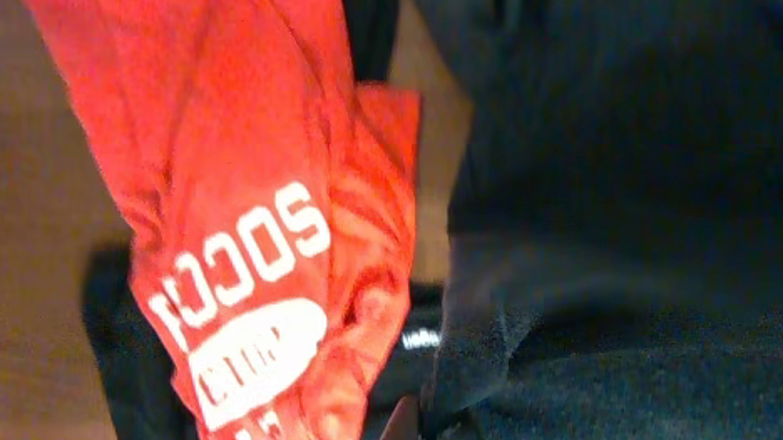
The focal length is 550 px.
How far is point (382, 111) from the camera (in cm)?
44.6
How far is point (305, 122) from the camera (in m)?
0.429
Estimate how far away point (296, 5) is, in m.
0.449
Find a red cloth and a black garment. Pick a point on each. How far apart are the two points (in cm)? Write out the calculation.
Red cloth: at (253, 153), depth ≈ 42.7 cm
Black garment: at (747, 107), depth ≈ 40.4 cm
Offset across the image ≈ 37.8 cm
Depth offset = 42.7 - 40.4 = 2.3 cm
Total distance = sqrt(offset across the image^2 + depth offset^2) = sqrt(37.8^2 + 2.3^2) = 37.9 cm
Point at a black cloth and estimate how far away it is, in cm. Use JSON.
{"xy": [153, 417], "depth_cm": 42.4}
